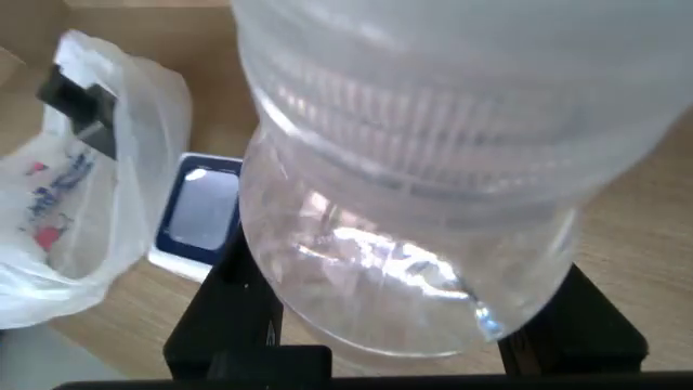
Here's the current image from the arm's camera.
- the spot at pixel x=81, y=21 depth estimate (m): 0.674
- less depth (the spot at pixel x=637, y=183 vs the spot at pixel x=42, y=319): spot at pixel x=637, y=183
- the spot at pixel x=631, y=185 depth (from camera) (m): 0.273
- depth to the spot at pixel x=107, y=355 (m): 0.350
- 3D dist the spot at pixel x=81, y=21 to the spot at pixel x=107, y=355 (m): 0.649
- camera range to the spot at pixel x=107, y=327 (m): 0.363
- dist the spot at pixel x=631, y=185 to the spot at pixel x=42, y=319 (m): 0.578
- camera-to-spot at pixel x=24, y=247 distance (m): 0.306
